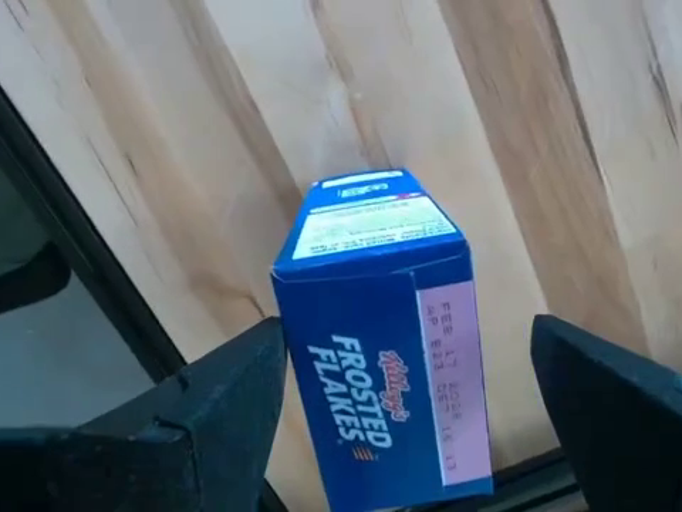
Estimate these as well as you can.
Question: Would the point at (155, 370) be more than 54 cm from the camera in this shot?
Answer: no

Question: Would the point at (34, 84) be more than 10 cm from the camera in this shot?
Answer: yes

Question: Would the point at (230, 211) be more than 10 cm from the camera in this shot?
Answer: yes

